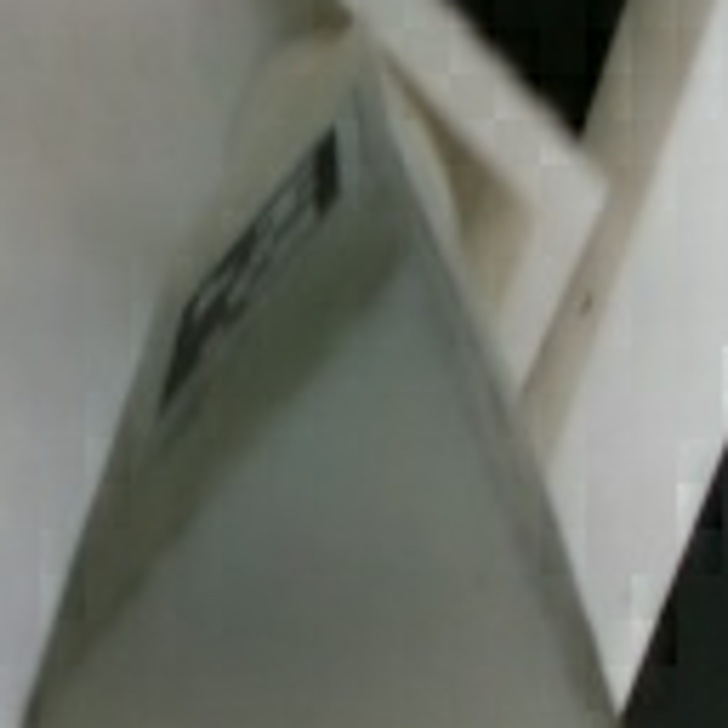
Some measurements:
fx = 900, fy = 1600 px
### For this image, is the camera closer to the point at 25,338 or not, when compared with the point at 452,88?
no

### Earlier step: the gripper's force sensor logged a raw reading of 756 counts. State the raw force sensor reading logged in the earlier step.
756 counts

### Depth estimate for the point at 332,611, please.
5.9cm

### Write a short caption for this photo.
Blurry close-up of a tapering grey-green shape

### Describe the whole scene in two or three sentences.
A blurry close-up shows a grey-green, flat-looking shape that narrows toward the top, with a dark patterned marking near its upper left edge. Behind it are pale white and beige angular pieces, with very dark areas at the top and lower right. A plain light grey surface fills the left side.

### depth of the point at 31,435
15.7cm

